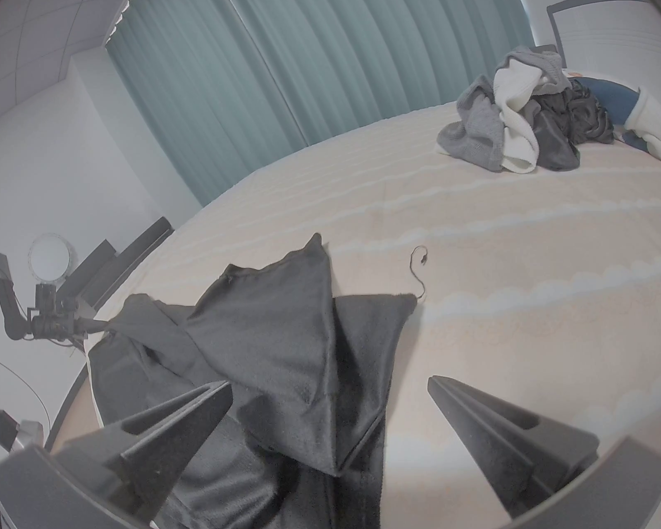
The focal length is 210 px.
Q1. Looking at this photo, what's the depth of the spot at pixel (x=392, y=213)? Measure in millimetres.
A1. 221 millimetres

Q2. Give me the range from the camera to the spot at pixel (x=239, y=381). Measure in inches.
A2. 4.5 inches

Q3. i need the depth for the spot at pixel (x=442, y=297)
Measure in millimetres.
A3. 125 millimetres

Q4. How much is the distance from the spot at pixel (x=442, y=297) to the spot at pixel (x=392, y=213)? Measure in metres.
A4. 0.121 metres

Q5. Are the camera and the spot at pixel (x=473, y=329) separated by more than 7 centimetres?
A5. yes

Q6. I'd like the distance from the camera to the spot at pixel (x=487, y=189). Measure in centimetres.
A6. 18.9 centimetres

